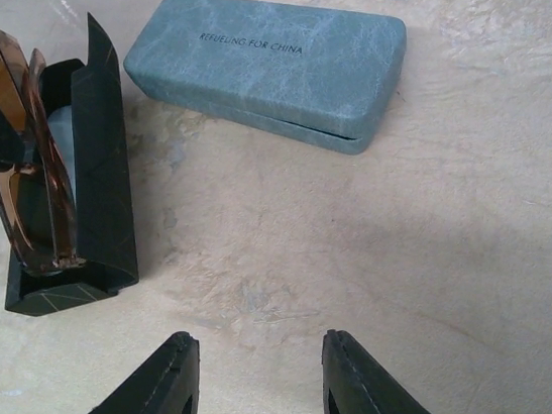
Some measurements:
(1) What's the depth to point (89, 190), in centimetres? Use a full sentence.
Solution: In camera coordinates, point (89, 190) has a depth of 18.6 centimetres.
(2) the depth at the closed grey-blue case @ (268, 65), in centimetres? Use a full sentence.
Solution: The distance between the lens and the closed grey-blue case @ (268, 65) is 21.3 centimetres.
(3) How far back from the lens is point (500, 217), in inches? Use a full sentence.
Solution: The estimated depth of point (500, 217) from the camera is 7.4 inches.
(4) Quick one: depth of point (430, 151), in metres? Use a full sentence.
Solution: The z-distance from the camera to point (430, 151) is 0.208 metres.
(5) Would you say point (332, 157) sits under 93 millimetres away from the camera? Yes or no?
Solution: No
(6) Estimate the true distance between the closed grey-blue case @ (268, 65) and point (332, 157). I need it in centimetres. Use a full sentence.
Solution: The distance from the closed grey-blue case @ (268, 65) to point (332, 157) is 6.0 centimetres.
